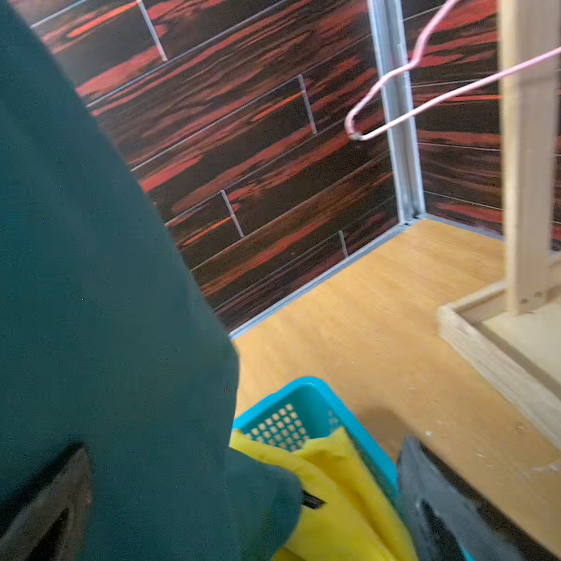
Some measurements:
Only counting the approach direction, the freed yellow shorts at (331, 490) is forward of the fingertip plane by 11 cm.
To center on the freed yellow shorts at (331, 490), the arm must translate right.
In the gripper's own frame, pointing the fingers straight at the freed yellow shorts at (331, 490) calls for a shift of 8 cm right and 20 cm down.
